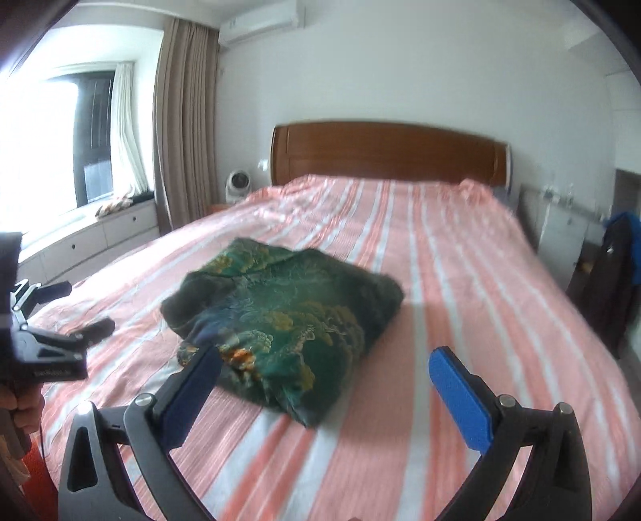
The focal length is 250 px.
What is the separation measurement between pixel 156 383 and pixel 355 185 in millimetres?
1481

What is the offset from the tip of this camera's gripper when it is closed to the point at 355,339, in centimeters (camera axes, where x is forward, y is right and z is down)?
(16.5, 4.1, 4.3)

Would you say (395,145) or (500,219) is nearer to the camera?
(500,219)

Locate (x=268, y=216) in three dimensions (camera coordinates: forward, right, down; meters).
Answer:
(1.129, -0.255, -0.280)

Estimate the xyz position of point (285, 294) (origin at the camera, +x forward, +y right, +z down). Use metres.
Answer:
(0.314, -0.046, 0.026)

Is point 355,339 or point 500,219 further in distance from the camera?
point 500,219

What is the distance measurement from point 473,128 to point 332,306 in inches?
73.95

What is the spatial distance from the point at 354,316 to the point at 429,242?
27.84 inches

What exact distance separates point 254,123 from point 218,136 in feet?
1.496

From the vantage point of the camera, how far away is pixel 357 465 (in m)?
0.206

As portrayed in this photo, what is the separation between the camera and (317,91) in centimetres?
157.9

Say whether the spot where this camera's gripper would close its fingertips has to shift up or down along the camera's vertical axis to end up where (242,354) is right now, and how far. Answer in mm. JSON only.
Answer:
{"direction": "down", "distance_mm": 49}

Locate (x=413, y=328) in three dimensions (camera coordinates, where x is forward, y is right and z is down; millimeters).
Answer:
(426, 170, 98)

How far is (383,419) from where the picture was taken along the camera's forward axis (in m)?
0.261

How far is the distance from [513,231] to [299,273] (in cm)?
136.4

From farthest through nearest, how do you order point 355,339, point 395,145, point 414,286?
point 395,145 > point 414,286 > point 355,339

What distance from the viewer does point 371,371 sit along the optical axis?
336 mm

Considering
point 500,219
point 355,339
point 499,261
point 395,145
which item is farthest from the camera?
point 395,145

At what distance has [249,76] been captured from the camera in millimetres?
1664

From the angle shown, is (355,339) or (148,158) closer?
(355,339)

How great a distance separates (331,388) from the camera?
24.2cm

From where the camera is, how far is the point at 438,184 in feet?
4.690

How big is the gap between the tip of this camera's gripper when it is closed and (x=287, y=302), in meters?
0.178

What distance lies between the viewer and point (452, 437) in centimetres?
22.1

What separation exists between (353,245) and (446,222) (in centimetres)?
63.2

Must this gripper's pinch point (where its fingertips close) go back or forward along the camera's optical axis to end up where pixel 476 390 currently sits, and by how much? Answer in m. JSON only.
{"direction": "back", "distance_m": 0.061}

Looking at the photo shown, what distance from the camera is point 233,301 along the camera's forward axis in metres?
0.304
